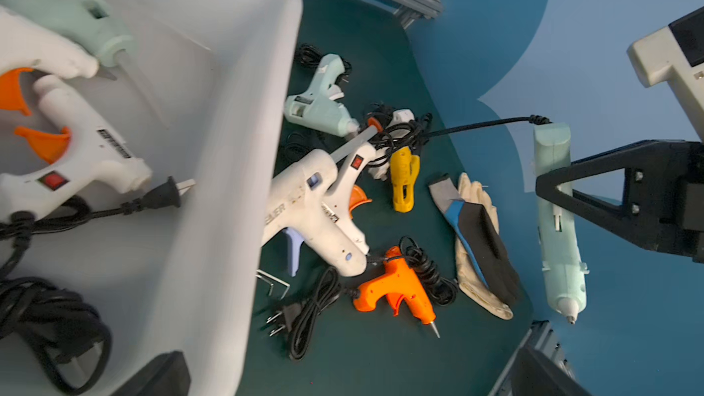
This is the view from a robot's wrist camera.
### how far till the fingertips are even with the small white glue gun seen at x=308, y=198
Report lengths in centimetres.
23.7 cm

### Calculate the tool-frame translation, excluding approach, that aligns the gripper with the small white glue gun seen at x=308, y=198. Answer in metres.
Left 0.048 m, then down 0.102 m

